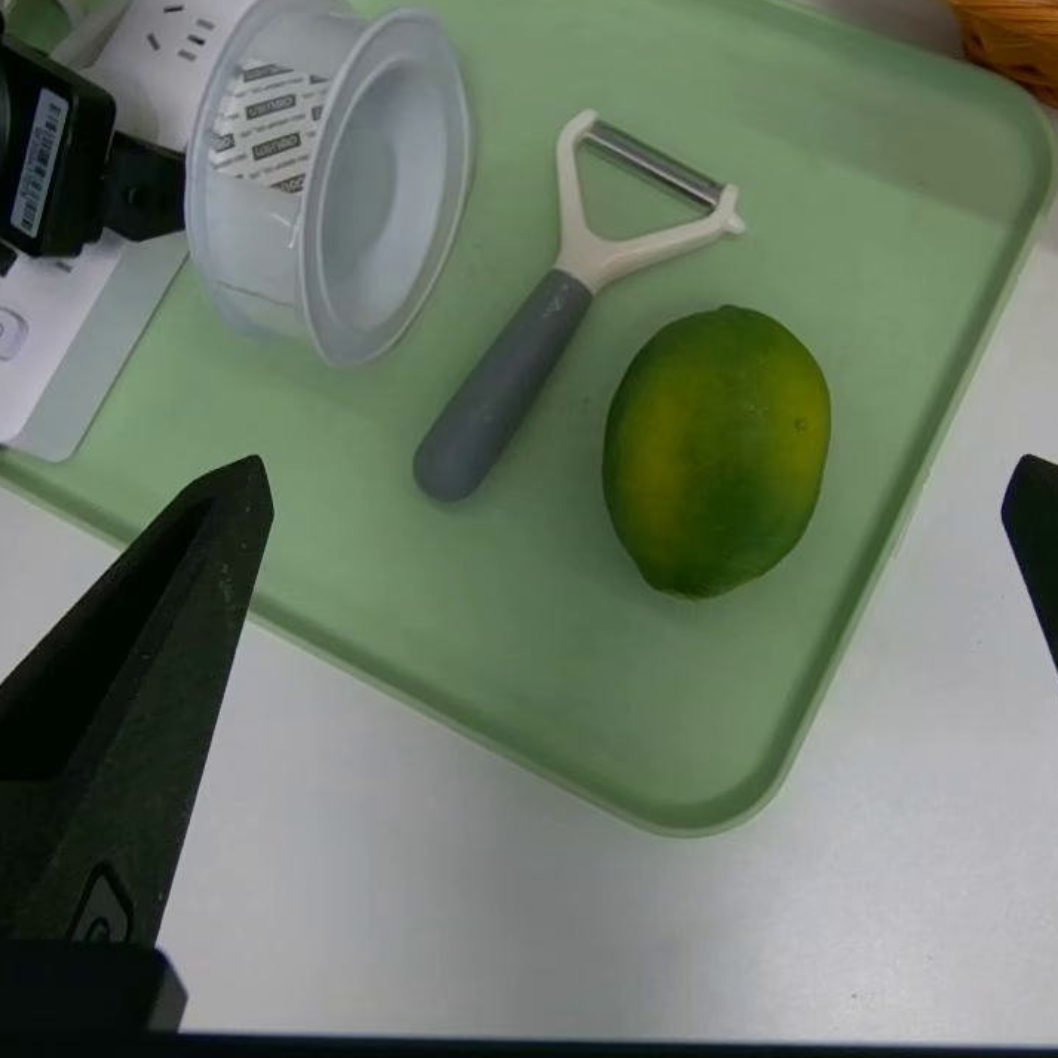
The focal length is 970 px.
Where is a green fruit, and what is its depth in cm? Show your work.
Pixel: (717, 410)
Edge pixels: (690, 597), (738, 307)
Size in the image = √((738 - 690)² + (597 - 307)²) = 294 px
Actual size ≈ 8.2 cm
Depth = focal length × actual size / size in the image = 970 × 8.2 / 294 = 27.1 cm
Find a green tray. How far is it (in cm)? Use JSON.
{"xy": [480, 603], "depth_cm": 32.2}
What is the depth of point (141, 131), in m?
0.329
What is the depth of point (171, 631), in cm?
8.8
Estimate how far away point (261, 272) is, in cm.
26.3
